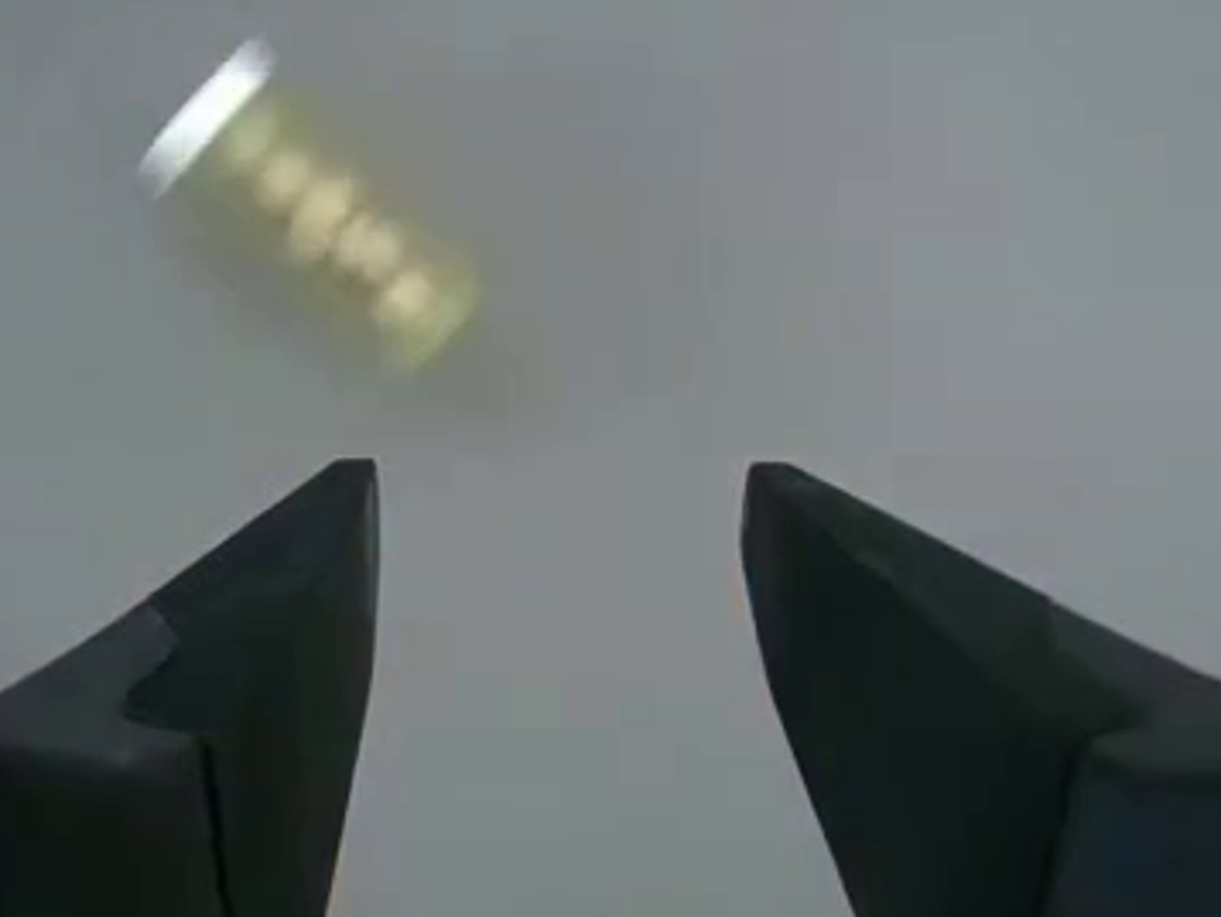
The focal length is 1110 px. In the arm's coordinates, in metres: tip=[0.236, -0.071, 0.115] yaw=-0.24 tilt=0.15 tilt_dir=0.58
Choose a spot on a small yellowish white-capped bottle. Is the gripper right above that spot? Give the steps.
Small yellowish white-capped bottle: at (312, 213)
Spot straight below the gripper: (450, 257)
Error right in the image: about -0.029 m
Error up in the image: about 0.009 m
Image right, in the arm's axes = (cos(yaw), sin(yaw)) = (cos(-0.24), sin(-0.24)) = (0.971, -0.238)
Image up, in the arm's axes = (-sin(yaw), cos(yaw)) = (0.238, 0.971)
Move = error right * image right + error up * image up = -0.029 * (0.971, -0.238) + 0.009 * (0.238, 0.971) = (-0.026, 0.016) m
Goal = tip + move = (0.236, -0.071) + (-0.026, 0.016) = (0.210, -0.055) m
Distance to move = sqrt((-0.026)^2 + 0.016^2) = 0.031 m
Lined up (within 0.02 m)? 0.031 >= 0.02, so no
